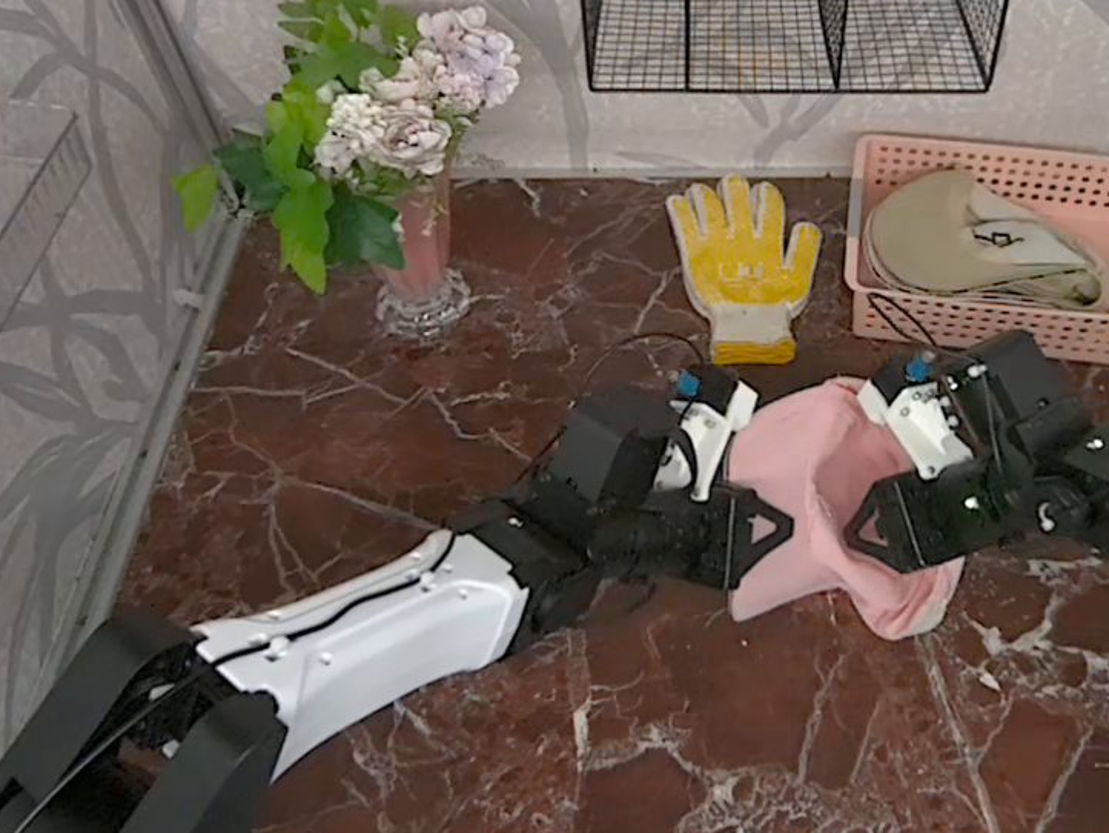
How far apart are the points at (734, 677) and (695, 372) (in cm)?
26.9
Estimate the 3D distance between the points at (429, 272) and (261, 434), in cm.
21.1
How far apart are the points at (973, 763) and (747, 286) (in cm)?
47.8
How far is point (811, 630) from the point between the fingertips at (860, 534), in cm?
10.3
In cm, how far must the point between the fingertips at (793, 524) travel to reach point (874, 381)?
12.2
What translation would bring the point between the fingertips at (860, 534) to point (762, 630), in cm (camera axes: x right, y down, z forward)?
-7.4, 8.8, 4.4
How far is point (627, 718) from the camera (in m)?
0.869
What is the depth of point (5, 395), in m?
0.904
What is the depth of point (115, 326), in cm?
107.0
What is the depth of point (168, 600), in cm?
93.3
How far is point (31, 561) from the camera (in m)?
0.937
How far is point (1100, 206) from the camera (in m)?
1.174
